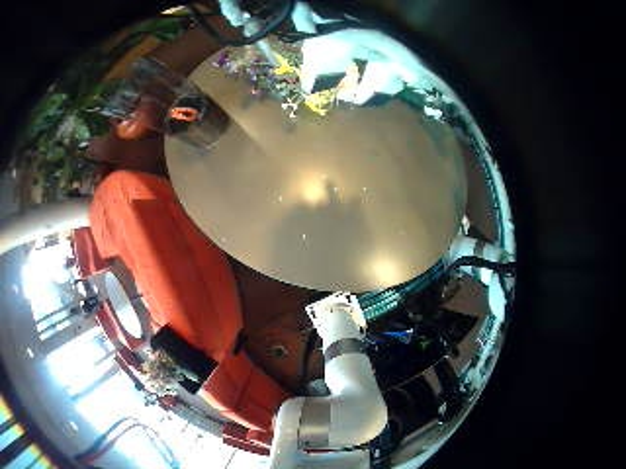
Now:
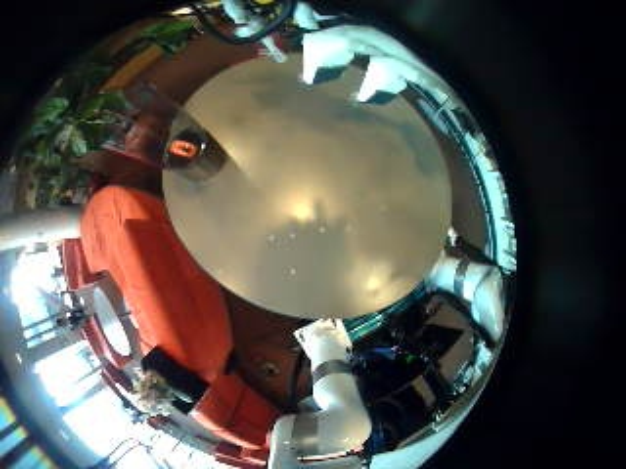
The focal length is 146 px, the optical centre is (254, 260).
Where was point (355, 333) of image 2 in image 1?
[369, 312]
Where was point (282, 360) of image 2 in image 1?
[292, 342]
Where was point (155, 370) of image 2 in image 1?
[163, 349]
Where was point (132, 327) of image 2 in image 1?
[143, 309]
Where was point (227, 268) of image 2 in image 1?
[233, 236]
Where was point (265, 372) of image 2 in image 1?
[274, 353]
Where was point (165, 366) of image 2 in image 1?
[173, 345]
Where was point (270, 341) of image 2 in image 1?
[281, 323]
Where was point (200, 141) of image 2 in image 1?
[201, 105]
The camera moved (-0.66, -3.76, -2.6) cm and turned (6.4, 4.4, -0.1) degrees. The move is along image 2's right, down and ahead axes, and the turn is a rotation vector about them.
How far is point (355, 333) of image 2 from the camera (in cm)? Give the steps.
In image 1: (369, 312)
Lens distortion: too large to triangulate
Depth by eye ~ 35.8 cm
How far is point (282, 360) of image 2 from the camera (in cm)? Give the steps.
In image 1: (292, 342)
Lens distortion: too large to triangulate
Depth by eye ~ 116.4 cm
